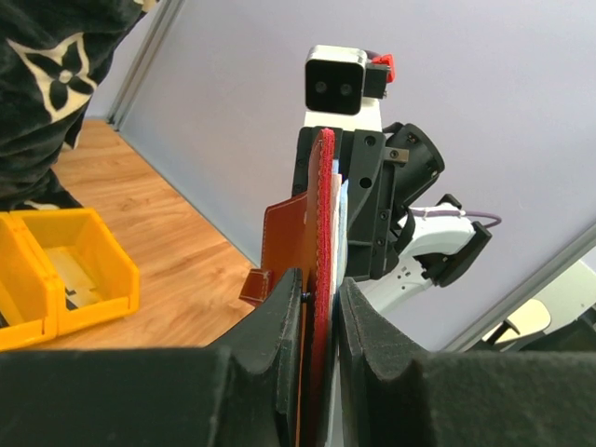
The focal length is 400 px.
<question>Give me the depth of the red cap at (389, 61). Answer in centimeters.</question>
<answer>I'd say 29.7 centimeters.</answer>
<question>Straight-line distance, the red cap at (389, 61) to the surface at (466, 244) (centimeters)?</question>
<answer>About 35.5 centimeters apart.</answer>
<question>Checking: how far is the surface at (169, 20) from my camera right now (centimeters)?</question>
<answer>It's roughly 97.4 centimeters from the lens.</answer>
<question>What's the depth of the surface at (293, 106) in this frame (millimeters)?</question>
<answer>Estimated at 912 millimeters.</answer>
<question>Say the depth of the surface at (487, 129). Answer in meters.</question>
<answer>0.764 meters, roughly.</answer>
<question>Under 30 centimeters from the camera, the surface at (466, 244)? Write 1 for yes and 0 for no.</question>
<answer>0</answer>
